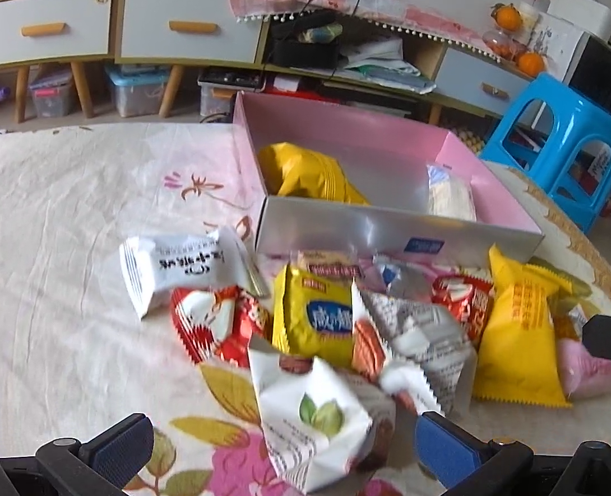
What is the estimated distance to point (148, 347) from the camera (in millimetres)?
207

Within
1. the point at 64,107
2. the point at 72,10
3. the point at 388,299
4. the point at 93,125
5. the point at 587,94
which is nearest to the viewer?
the point at 388,299

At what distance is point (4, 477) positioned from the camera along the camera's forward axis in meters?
0.060

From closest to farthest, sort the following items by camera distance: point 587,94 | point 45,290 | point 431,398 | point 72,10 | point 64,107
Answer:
1. point 431,398
2. point 45,290
3. point 72,10
4. point 64,107
5. point 587,94

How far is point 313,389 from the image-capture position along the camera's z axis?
152 mm

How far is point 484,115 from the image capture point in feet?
4.258

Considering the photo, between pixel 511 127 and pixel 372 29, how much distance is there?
1.725 ft

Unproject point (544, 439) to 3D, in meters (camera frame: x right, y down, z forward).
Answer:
(0.151, 0.112, 0.209)

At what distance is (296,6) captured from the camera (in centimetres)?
96.0

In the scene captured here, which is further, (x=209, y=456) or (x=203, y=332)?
(x=203, y=332)

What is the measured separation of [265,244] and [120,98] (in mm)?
1014

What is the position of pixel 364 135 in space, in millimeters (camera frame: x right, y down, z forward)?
(64, -124, 444)

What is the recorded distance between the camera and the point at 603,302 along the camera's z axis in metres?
0.359

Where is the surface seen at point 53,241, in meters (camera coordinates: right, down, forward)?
(-0.170, -0.010, 0.248)

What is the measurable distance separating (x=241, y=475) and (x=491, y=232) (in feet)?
0.822

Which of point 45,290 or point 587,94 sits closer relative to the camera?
point 45,290

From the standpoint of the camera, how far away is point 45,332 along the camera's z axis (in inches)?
7.73

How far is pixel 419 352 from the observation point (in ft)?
0.565

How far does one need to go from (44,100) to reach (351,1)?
881mm

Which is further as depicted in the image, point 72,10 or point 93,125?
point 72,10

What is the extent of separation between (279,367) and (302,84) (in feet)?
3.682

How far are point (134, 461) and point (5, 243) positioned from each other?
0.708 ft

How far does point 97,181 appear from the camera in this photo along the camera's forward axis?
0.308 m
